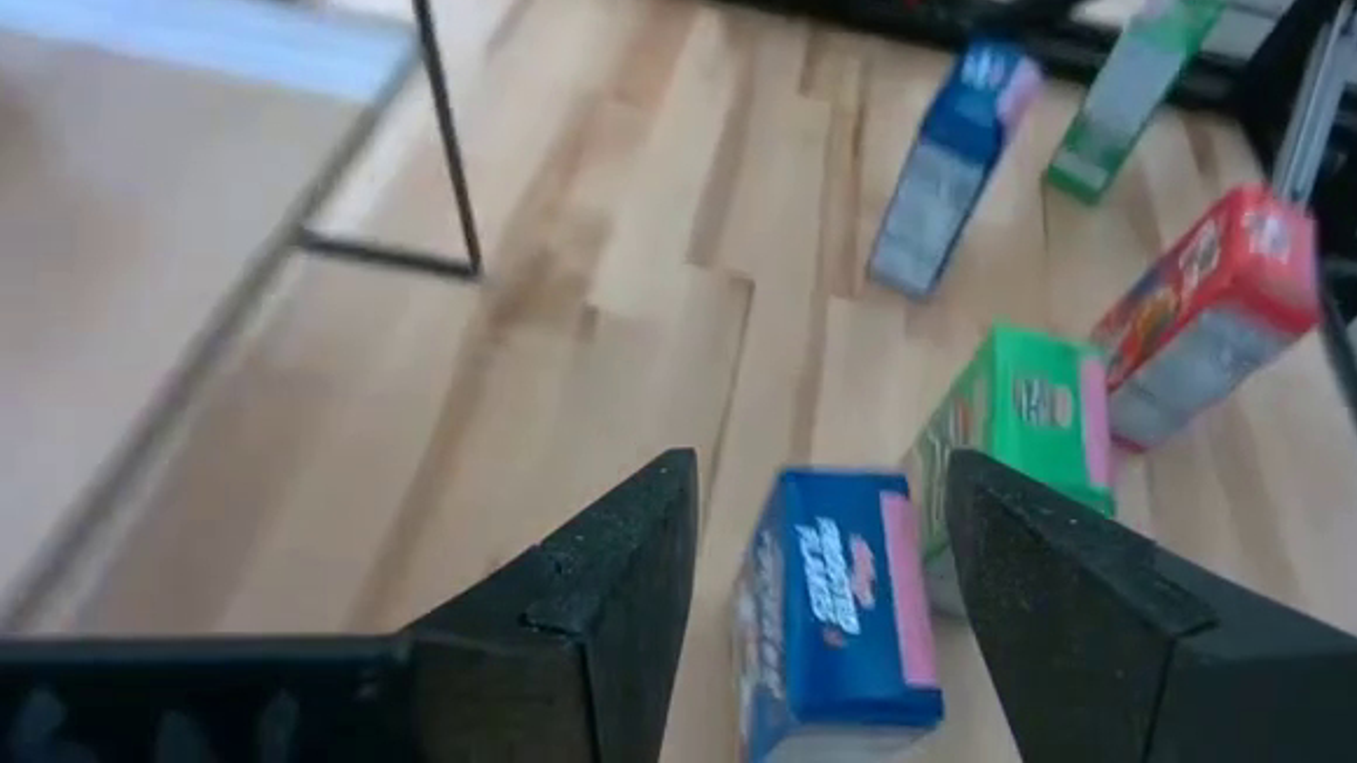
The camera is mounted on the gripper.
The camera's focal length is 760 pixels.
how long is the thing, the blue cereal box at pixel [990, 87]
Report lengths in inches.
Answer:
~5.5 inches
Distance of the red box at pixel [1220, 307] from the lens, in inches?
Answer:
~12.8 inches
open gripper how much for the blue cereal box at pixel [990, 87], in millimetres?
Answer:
~39 millimetres
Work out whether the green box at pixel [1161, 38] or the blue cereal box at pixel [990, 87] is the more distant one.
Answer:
the green box
